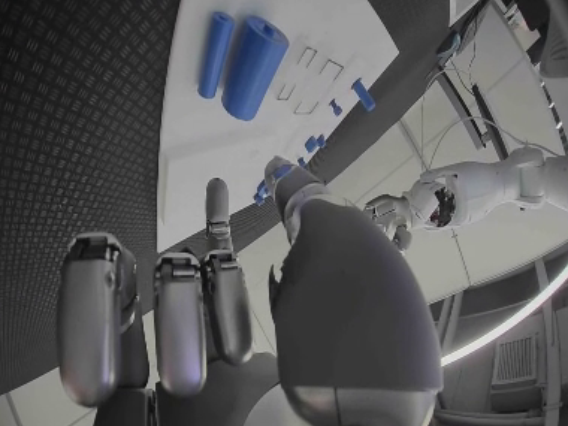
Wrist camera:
The photo places the blue cylinder @ [260, 51] at a depth of 4.2 in.
The real-world length of the blue cylinder @ [260, 51] comes to approximately 2.5 in.
